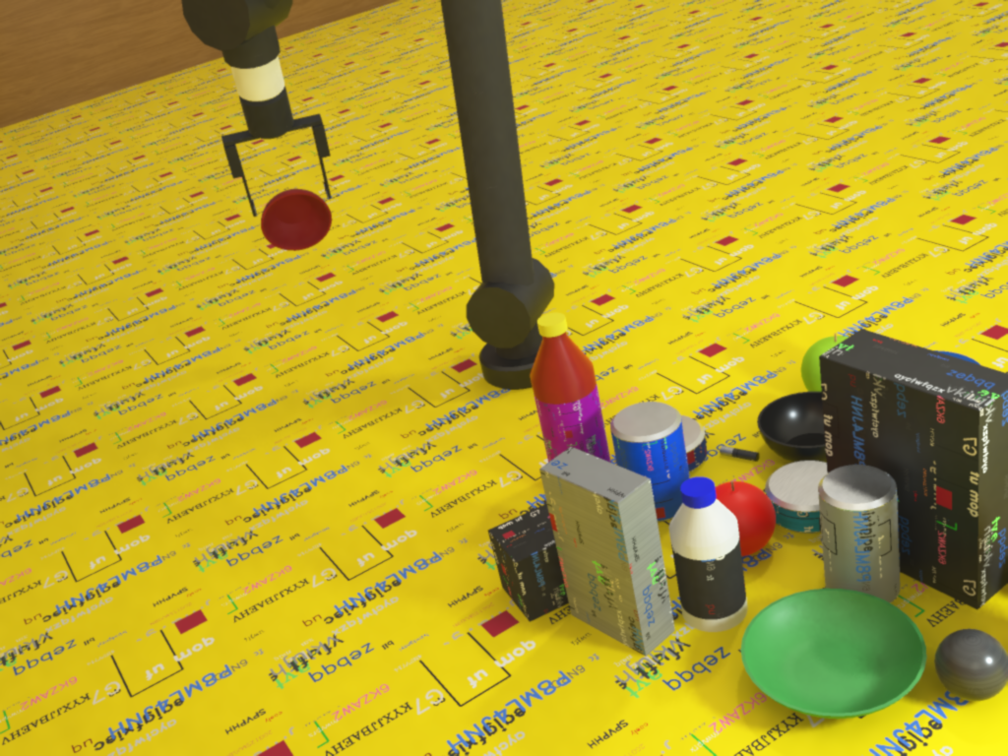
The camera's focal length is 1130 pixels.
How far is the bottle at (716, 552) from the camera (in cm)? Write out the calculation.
Actual span ≈ 6.0 cm
Edges: (673, 559), (740, 549)
Span in pixels = √((740 - 673)² + (559 - 549)²) = 68 px
Distance = focal length × actual span / span in pixels = 1130 × 6.0 / 68 = 99.7 cm
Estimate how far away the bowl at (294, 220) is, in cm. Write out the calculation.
Actual span ≈ 9.5 cm
Edges: (261, 220), (331, 220)
Span in pixels = 331 - 261 = 70 px
Distance = focal length × actual span / span in pixels = 1130 × 9.5 / 70 = 153.4 cm
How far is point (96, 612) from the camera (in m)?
1.25
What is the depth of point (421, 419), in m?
1.48
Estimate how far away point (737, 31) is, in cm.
284.4
